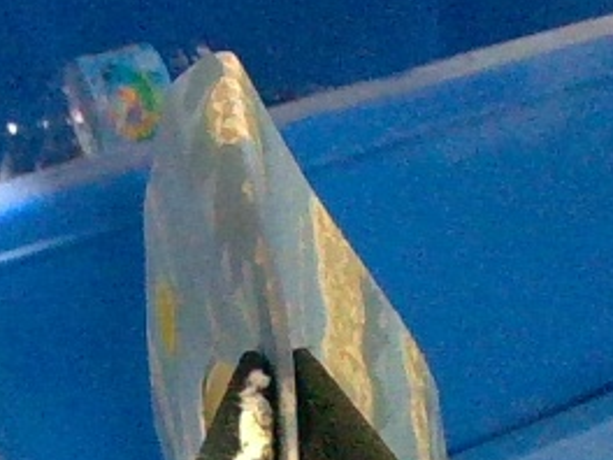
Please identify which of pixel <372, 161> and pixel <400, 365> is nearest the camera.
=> pixel <400, 365>
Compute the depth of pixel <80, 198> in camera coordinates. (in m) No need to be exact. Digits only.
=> 0.23
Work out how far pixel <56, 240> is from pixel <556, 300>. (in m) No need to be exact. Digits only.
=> 0.20
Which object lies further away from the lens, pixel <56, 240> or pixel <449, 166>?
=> pixel <449, 166>
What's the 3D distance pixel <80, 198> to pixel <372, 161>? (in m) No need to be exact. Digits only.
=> 0.09
